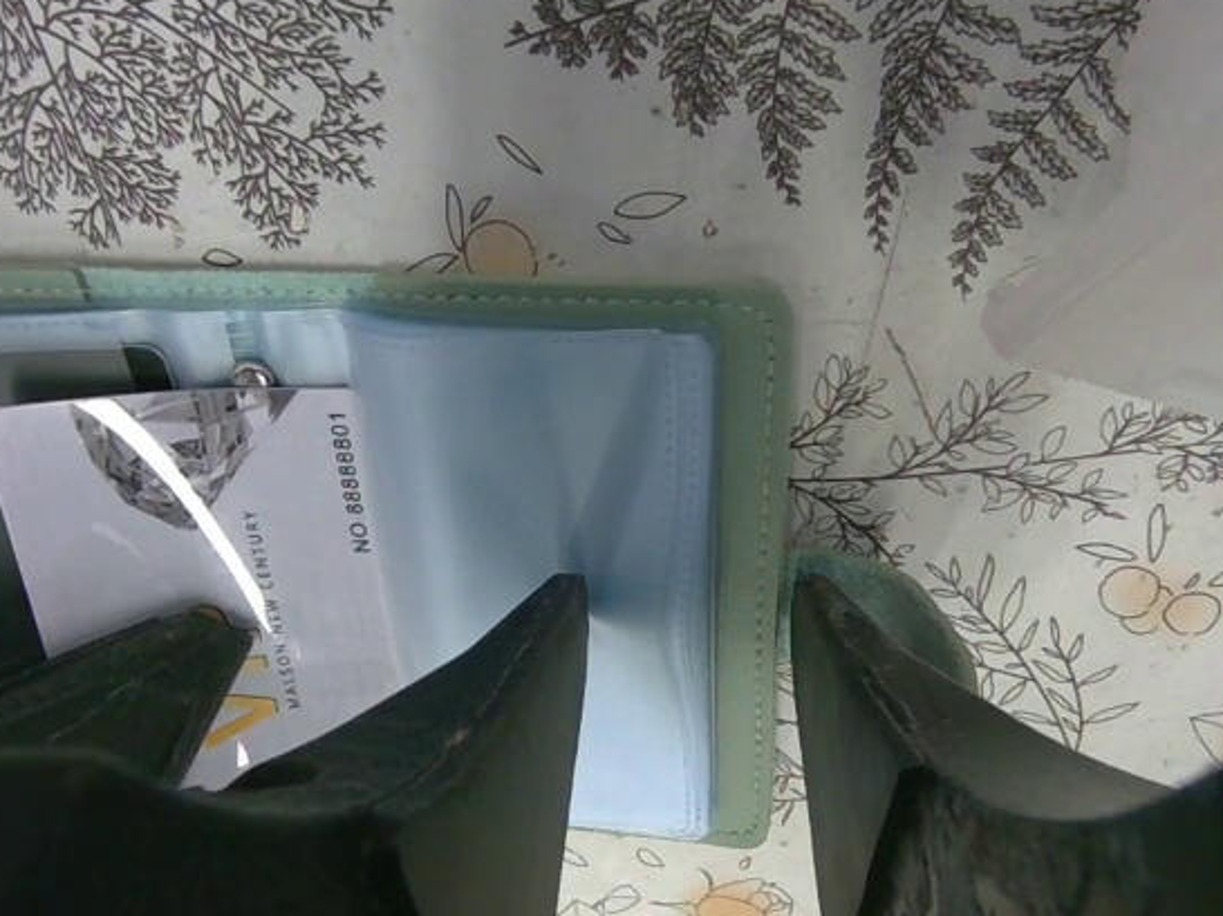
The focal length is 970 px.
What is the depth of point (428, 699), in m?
0.09
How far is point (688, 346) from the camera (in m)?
0.13
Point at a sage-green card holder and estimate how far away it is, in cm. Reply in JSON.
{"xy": [547, 390], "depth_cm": 13.5}
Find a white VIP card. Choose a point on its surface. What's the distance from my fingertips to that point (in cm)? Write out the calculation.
Where the fingertips would meet: at (687, 598), depth ≈ 14.9 cm
White VIP card: at (178, 496), depth ≈ 14.4 cm
Ahead = object depth - fingertip depth = 14.4 - 14.9 = -0.5 cm
Right of the fingertips ≈ -7.6 cm
Down from the fingertips ≈ -1.6 cm
Total distance = √(ahead² + right² + down²) = √((-0.5)² + (-7.6)² + (-1.6)²) = 7.8 cm
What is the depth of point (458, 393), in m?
0.14
